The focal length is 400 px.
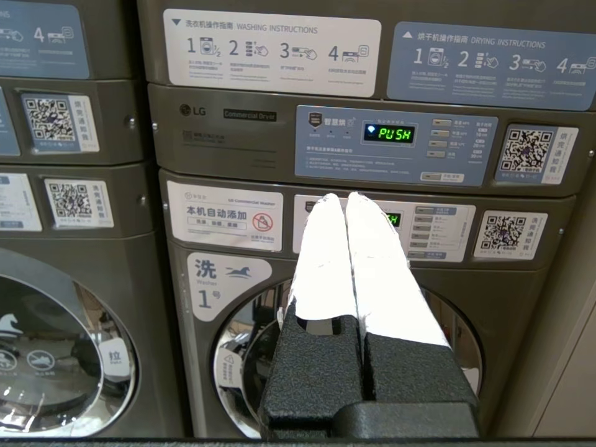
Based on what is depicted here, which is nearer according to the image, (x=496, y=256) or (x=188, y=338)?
(x=496, y=256)

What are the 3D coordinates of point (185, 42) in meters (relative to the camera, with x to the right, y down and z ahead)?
(-0.148, -0.240, 0.543)

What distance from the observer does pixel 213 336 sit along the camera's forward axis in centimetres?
78.2

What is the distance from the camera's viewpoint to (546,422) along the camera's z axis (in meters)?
0.83

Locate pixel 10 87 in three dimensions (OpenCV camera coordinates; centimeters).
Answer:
(-41.3, -19.5, 59.4)

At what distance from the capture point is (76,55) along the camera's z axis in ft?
1.90

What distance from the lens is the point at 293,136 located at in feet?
1.91

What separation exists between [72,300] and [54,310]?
0.05m

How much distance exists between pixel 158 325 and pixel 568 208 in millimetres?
777

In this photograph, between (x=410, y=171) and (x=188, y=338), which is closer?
(x=410, y=171)

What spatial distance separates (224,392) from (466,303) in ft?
1.69

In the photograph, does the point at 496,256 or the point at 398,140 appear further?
the point at 496,256

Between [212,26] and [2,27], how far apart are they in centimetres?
29.0

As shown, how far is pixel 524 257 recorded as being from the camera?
661 millimetres

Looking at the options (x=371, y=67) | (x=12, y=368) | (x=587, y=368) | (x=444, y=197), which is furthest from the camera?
(x=12, y=368)

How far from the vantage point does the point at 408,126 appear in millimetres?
559

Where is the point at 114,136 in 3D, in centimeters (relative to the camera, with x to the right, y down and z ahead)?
(-28.5, -13.5, 63.9)

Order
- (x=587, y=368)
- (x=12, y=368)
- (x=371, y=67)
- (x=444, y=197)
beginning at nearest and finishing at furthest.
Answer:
1. (x=371, y=67)
2. (x=444, y=197)
3. (x=587, y=368)
4. (x=12, y=368)

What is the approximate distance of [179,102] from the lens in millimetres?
582

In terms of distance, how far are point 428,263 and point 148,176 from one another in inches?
19.39

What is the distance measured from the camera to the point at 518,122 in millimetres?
554

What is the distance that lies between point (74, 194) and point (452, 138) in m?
0.60

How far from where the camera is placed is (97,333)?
0.82 meters
